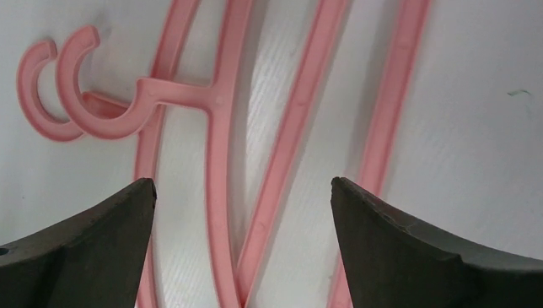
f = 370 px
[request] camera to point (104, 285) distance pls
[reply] Point (104, 285) appears at a camera distance of 9.4 cm.
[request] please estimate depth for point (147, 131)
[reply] The range from the camera to point (147, 131) is 25.8 cm.
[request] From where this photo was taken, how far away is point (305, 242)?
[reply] Along the camera's viewing axis, point (305, 242) is 25.4 cm out.
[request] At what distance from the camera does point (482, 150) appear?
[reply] Measured from the camera, point (482, 150) is 21.3 cm away.
